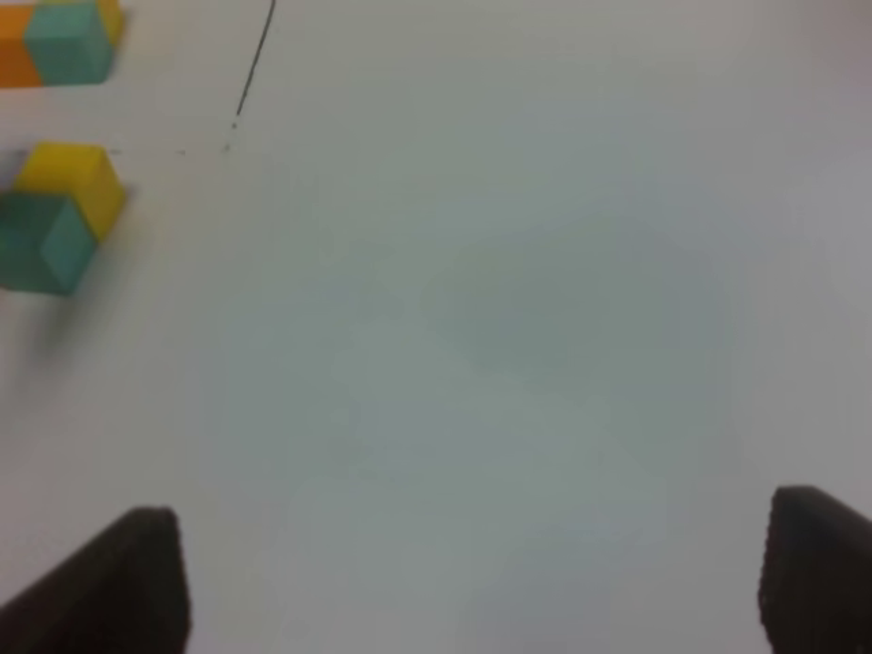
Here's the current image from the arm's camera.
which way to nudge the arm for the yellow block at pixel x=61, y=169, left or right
left

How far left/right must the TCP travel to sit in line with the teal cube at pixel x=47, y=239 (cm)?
left by 18.9 centimeters

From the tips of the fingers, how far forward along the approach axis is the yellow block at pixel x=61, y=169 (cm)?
about 35.0 centimeters

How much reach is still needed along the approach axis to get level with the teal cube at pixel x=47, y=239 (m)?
about 0.311 meters

